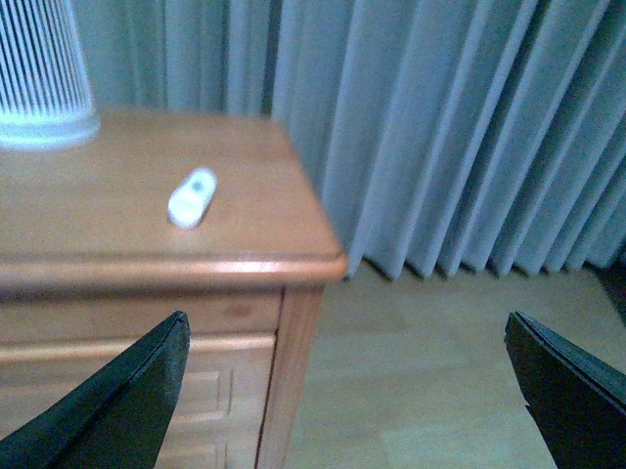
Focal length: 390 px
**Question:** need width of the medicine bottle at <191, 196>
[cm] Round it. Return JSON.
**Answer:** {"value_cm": 3}

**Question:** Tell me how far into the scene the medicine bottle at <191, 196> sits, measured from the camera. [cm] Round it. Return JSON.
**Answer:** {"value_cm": 33}

